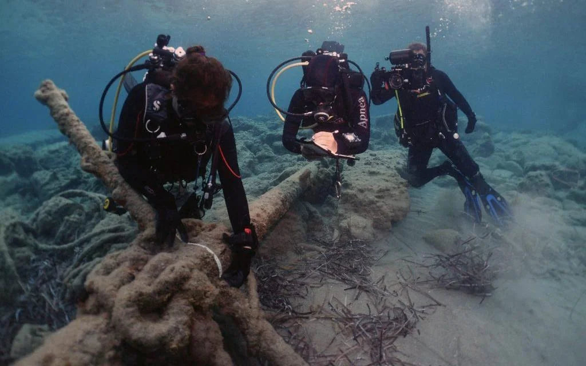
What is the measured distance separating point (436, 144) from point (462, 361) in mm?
4635

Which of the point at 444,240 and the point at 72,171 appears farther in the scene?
the point at 72,171

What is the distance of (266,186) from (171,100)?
4.12 m

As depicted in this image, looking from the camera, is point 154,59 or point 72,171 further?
point 72,171

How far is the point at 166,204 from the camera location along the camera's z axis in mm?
2574

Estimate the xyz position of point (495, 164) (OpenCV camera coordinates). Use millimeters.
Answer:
(9709, -890, 13312)

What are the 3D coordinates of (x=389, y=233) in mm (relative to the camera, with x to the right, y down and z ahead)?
(1817, 938, 5211)

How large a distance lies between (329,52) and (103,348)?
461cm

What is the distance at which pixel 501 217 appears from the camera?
5.89m

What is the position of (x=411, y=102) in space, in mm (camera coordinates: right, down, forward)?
(2571, -1749, 6051)

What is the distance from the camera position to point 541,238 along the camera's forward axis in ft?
18.3

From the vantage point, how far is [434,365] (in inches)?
105

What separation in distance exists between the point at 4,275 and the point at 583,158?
19.0m

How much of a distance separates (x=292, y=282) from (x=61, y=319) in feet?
7.49

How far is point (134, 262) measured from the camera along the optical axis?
210 cm

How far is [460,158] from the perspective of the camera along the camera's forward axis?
616 centimetres

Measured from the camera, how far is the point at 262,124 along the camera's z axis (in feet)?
55.2

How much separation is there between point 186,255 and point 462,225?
6.07 meters

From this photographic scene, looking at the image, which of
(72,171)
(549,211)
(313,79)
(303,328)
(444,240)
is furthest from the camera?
(72,171)

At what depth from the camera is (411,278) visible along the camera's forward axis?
3.97 m

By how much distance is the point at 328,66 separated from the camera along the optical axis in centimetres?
414

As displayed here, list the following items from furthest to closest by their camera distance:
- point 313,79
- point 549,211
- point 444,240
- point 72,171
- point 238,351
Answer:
point 72,171 → point 549,211 → point 444,240 → point 313,79 → point 238,351

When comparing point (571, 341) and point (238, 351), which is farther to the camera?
point (571, 341)
